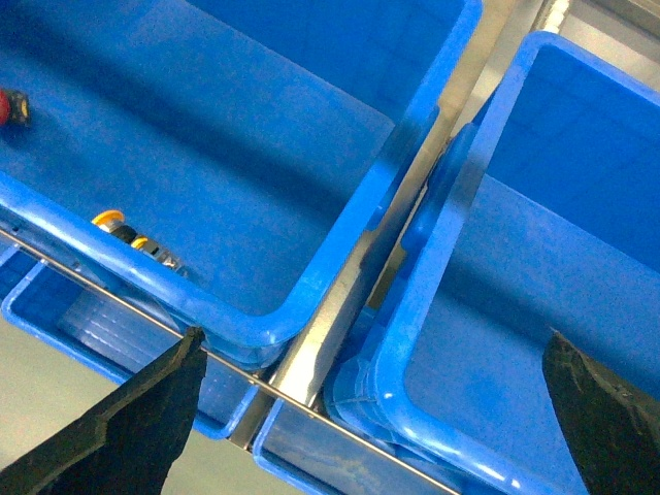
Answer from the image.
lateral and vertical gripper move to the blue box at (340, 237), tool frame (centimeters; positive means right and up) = [-1, -3]
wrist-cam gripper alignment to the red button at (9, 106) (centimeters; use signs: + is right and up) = [-30, 0]
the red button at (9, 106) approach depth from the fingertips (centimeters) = 30
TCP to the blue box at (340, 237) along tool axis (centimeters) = 11
